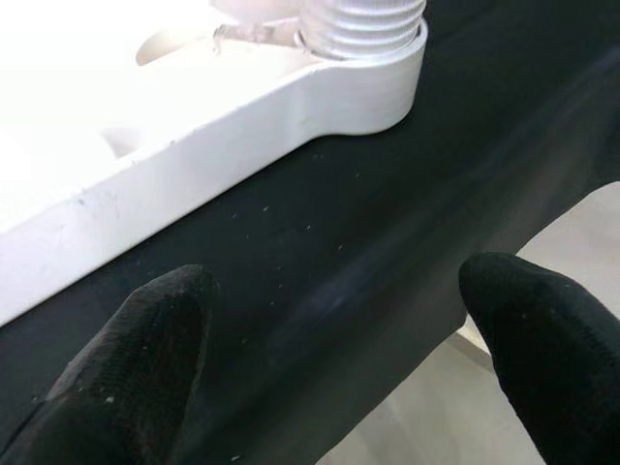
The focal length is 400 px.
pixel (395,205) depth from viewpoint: 0.174 m
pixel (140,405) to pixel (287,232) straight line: 0.113 m
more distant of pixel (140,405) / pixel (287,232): pixel (287,232)
